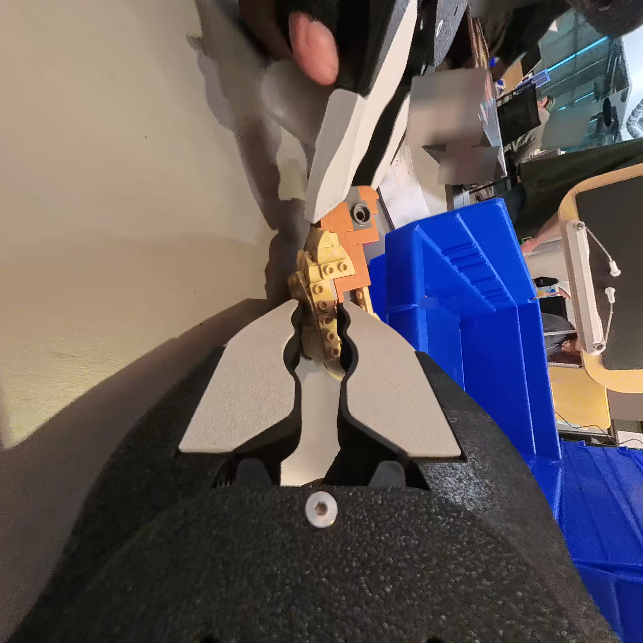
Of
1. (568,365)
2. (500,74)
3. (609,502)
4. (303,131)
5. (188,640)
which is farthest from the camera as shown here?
(500,74)

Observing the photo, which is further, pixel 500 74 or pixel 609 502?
pixel 500 74

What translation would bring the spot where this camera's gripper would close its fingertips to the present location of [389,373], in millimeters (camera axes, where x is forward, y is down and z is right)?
(-59, 25, 22)

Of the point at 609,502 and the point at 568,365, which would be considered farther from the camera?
the point at 568,365

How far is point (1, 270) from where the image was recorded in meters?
0.080

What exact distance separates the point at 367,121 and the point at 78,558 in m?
0.161

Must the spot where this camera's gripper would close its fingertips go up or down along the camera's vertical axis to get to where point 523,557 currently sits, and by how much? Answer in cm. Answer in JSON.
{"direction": "down", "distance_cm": 5.0}

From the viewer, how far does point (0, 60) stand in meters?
0.085

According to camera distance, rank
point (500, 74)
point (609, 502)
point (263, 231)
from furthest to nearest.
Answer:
point (500, 74) > point (609, 502) > point (263, 231)

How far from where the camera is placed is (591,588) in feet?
0.668

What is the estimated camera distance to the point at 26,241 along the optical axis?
0.085m

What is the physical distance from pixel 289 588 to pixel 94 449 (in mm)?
87

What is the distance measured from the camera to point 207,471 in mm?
59

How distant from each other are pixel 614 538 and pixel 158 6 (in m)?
0.471

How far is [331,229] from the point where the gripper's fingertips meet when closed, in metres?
0.042

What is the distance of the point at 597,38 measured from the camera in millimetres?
4288

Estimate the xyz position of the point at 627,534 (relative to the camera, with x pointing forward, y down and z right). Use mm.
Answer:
(229, 181, 260)

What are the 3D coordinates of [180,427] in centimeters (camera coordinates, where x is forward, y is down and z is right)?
(6.8, 2.6, -3.5)

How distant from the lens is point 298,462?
0.156 meters

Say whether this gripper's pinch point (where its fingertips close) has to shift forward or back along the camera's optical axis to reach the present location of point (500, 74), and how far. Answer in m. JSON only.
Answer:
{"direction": "forward", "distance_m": 1.614}

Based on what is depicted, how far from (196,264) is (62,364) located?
0.061 meters

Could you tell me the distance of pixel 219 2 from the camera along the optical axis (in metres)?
0.152

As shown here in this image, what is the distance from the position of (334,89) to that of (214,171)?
0.225 feet

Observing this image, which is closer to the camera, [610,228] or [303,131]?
[303,131]

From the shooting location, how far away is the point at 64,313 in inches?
3.52

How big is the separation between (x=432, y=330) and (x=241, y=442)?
1.024 ft

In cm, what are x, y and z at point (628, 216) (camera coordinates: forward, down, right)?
(40.8, -15.8, 46.4)
